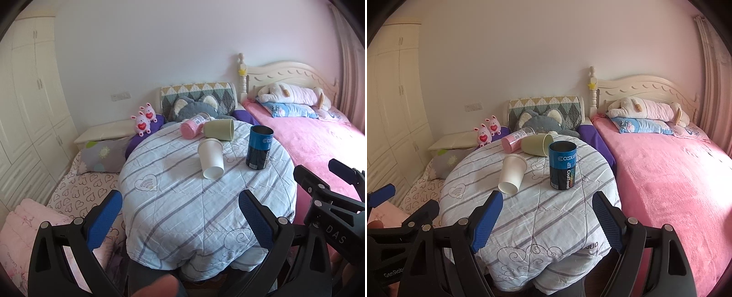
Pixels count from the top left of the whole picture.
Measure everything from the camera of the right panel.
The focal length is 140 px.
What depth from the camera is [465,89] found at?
133.9cm

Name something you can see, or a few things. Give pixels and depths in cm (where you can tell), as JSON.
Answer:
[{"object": "pink cup", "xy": [513, 142], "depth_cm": 51.7}, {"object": "pink bed", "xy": [675, 183]}, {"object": "plush toy", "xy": [647, 111], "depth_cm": 102.9}, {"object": "striped cloth", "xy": [540, 212], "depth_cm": 29.5}, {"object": "white paper cup", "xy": [512, 173], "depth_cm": 34.8}, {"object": "dark blue cup", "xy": [562, 165], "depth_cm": 31.2}]

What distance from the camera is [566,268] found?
0.236 meters

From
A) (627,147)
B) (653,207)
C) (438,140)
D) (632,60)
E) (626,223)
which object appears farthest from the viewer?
(438,140)

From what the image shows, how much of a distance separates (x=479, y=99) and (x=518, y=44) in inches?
29.59

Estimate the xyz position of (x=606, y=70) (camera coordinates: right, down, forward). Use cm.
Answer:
(59.8, -85.7, 112.8)

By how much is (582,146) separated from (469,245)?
0.527 meters

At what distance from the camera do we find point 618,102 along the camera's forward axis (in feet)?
3.817

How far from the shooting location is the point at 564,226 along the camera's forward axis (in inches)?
10.15

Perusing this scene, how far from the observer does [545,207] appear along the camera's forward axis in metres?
0.307

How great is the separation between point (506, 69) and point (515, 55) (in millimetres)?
178

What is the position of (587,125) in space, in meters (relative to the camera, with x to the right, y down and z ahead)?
(0.351, -0.266, 1.152)

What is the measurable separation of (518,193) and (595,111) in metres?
1.246

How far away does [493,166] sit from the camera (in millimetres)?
464

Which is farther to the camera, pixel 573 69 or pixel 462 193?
pixel 573 69

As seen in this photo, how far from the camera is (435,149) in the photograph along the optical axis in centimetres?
132.8

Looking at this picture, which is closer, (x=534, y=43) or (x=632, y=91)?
(x=534, y=43)

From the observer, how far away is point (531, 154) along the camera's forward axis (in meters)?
0.517
